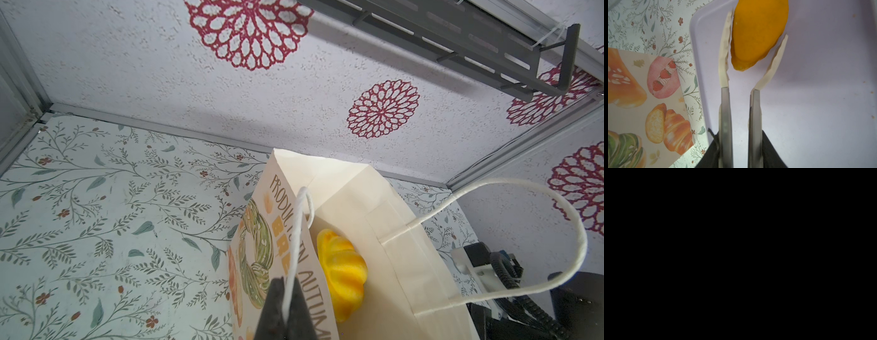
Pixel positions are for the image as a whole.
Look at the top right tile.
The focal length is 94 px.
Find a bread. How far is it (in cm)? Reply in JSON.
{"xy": [758, 35], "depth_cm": 11.1}
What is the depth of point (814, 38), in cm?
13.4
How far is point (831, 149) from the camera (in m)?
0.135
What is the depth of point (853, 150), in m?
0.127
